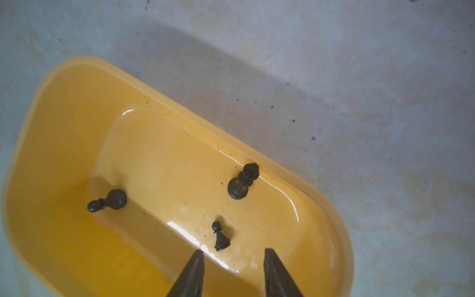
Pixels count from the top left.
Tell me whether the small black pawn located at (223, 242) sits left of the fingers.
yes
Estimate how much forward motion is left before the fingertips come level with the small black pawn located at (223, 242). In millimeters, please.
44 mm
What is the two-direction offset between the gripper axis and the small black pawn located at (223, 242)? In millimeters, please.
12 mm left, then 51 mm down
